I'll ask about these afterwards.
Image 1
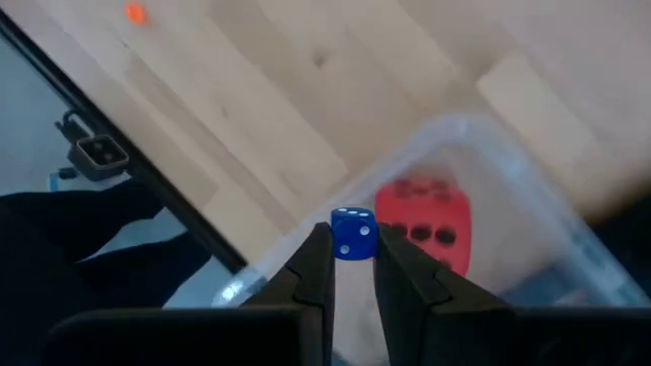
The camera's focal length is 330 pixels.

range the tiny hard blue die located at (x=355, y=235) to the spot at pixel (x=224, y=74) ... 12.6 inches
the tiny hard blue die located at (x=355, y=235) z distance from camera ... 3.9 inches
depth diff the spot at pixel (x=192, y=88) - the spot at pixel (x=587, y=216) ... 2.4 inches
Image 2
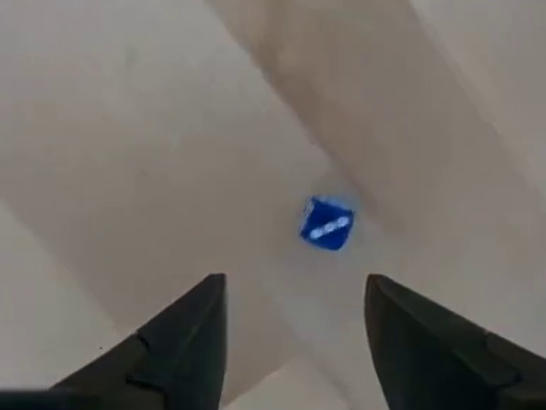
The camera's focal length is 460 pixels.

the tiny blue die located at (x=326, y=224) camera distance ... 5.9 inches
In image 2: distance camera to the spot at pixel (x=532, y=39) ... 5.7 inches
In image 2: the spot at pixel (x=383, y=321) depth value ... 3.7 inches
